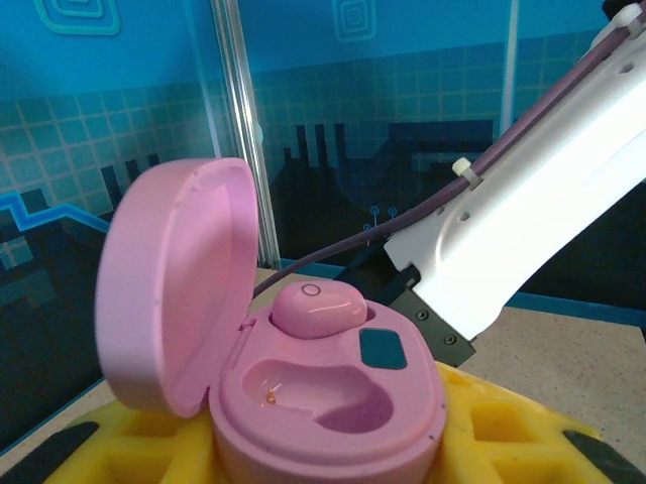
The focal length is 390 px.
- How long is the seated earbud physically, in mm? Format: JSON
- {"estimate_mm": 20}
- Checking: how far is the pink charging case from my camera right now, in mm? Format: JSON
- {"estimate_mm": 64}
